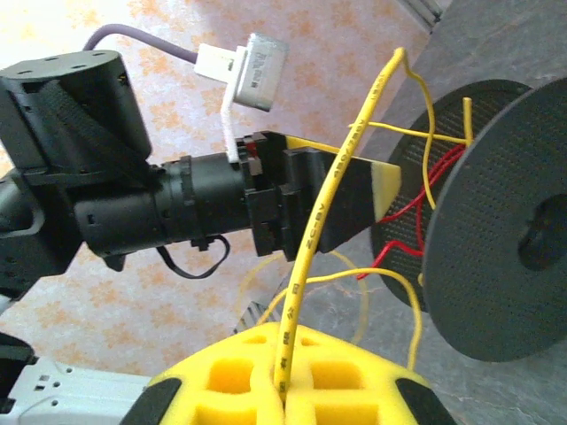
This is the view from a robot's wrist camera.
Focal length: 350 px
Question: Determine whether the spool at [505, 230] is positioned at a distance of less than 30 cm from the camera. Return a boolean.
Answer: true

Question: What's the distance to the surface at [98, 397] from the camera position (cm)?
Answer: 37.4

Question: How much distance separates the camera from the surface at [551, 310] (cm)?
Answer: 24.8

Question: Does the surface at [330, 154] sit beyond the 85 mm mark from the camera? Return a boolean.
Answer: true

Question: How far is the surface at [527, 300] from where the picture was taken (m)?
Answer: 0.237

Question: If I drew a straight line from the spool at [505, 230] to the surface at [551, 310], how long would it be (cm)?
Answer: 9.1

